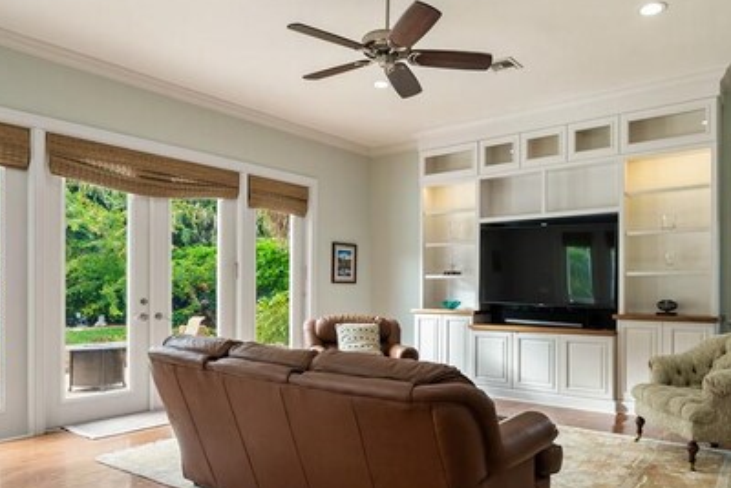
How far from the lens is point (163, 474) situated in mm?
3431

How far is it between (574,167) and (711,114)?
1247 millimetres

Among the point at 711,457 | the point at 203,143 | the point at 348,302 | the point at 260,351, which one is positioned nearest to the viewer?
the point at 260,351

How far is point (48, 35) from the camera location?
4367 millimetres

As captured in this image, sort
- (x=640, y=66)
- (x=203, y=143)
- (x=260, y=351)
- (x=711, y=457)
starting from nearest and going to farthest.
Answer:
(x=260, y=351) < (x=711, y=457) < (x=640, y=66) < (x=203, y=143)

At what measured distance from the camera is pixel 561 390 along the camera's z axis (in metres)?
5.19

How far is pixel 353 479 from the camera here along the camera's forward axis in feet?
7.28

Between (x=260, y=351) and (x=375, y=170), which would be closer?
(x=260, y=351)

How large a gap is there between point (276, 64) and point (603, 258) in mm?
3452

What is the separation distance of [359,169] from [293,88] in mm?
2170

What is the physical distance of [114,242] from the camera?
498 cm

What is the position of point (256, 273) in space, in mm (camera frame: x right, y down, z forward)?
(-1144, 327, 5991)

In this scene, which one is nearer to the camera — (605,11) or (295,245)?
(605,11)

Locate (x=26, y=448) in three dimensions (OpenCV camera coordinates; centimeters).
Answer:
(-242, 148, 404)

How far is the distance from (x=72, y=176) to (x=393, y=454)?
3.84 m

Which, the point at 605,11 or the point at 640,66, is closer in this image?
the point at 605,11

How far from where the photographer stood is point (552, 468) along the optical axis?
2436 mm

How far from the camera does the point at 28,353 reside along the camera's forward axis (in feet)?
14.4

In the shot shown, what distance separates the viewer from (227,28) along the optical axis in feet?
13.5

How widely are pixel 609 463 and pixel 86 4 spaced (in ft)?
14.9

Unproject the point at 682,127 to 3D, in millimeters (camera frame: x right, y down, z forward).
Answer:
(2924, -1069, 5019)

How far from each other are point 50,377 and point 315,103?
338 cm

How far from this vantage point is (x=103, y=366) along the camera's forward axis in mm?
4876
